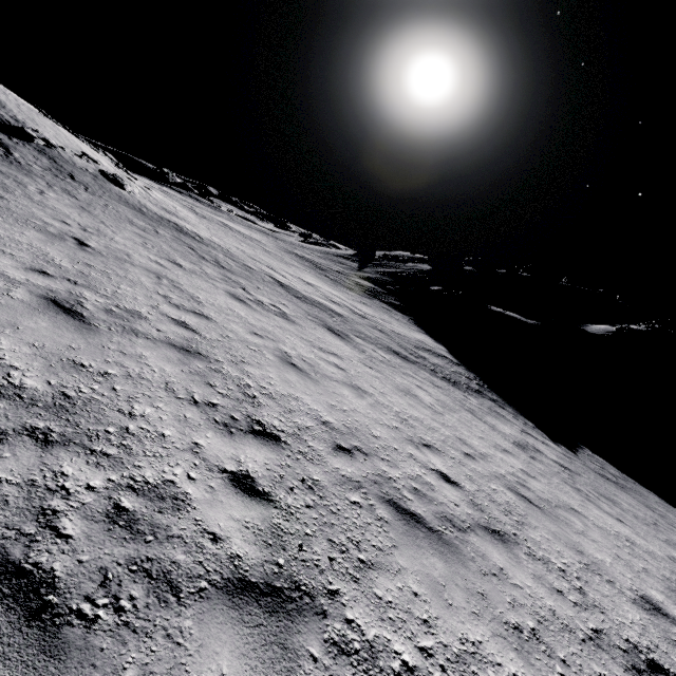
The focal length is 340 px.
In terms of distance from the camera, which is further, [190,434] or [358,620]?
[190,434]

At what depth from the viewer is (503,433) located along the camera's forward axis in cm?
1189

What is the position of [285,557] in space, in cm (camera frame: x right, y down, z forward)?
(-48, 203, 313)

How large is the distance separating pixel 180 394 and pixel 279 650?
123 inches

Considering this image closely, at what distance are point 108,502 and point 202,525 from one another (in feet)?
2.57

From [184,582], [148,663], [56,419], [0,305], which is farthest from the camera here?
[0,305]

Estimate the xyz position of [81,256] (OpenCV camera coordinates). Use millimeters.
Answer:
(-5577, -1782, 7359)

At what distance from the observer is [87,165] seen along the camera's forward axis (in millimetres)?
16750

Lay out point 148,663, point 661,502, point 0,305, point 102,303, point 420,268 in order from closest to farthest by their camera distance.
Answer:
point 148,663
point 0,305
point 102,303
point 661,502
point 420,268

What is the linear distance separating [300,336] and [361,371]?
7.03 ft

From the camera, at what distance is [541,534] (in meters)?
6.16

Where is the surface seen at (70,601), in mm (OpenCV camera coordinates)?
(-1659, 1632, 2094)

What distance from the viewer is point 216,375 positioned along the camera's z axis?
18.1 feet

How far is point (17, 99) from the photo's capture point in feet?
59.9

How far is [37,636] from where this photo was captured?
1891 mm

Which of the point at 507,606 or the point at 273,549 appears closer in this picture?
the point at 273,549

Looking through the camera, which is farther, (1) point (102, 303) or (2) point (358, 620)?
(1) point (102, 303)

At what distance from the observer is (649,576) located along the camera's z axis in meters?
6.84

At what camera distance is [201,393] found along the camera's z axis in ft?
15.9

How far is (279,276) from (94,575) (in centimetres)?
1902

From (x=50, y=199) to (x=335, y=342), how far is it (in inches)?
383

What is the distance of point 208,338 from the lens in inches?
265

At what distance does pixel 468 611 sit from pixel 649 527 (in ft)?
33.9
